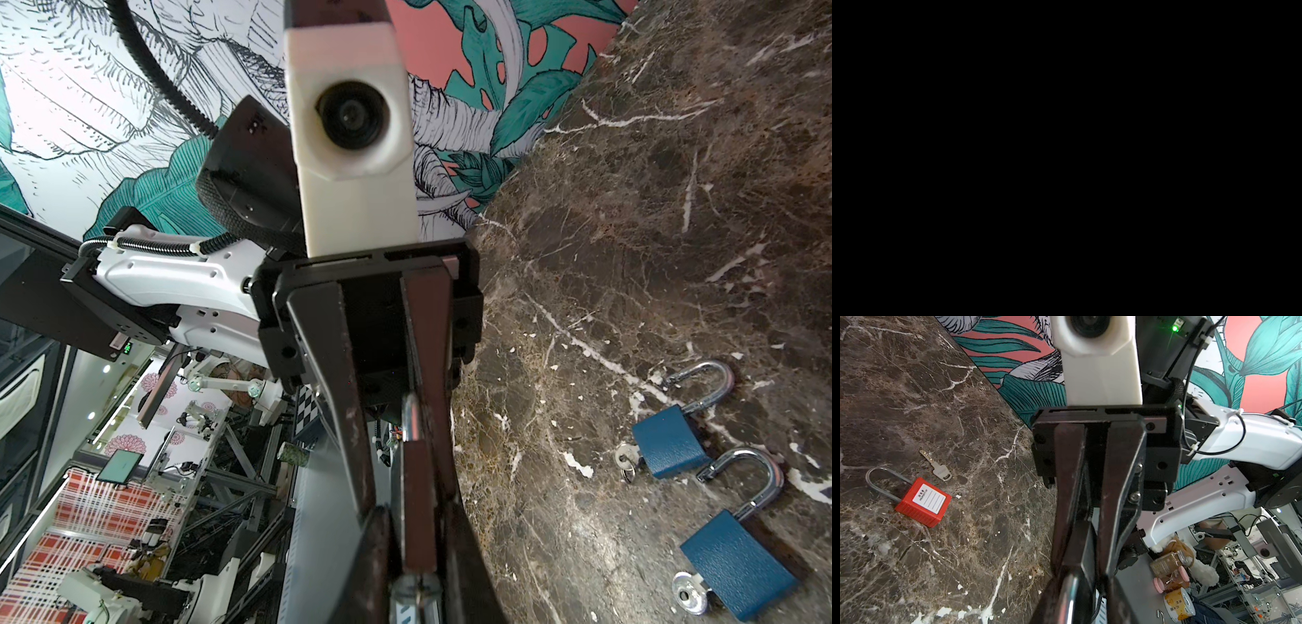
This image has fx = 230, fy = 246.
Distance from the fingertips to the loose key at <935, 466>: 32 cm.
